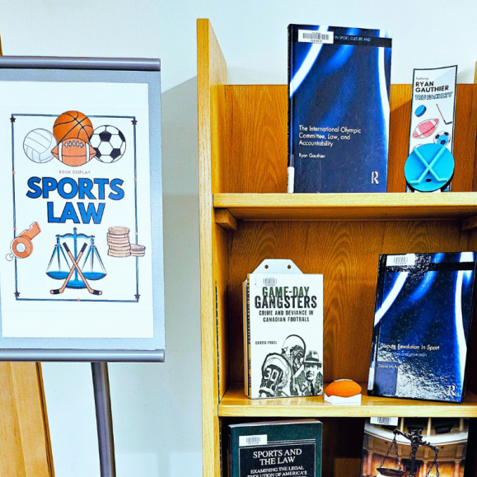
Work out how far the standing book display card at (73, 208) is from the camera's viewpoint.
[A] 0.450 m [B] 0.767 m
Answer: B
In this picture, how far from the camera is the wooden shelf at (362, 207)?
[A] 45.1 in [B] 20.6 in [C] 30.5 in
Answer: C
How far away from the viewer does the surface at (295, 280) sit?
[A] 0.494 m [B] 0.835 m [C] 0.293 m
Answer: B
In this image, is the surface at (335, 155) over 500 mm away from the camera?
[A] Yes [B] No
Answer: A
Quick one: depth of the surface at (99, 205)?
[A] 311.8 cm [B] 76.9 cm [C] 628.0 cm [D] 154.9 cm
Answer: B
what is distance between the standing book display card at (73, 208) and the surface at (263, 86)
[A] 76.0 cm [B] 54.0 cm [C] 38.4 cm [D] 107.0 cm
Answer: C
